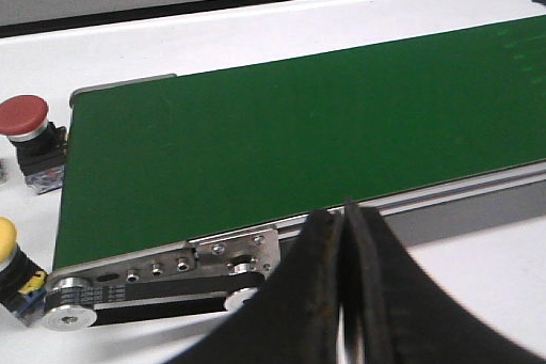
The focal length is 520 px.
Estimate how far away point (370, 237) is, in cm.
10.1
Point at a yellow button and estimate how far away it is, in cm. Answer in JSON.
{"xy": [5, 226], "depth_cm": 31.4}
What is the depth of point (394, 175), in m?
0.34
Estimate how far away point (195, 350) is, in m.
0.06
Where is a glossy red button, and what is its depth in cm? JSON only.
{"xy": [22, 113], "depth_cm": 37.7}
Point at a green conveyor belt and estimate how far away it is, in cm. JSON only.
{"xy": [193, 156], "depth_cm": 35.7}
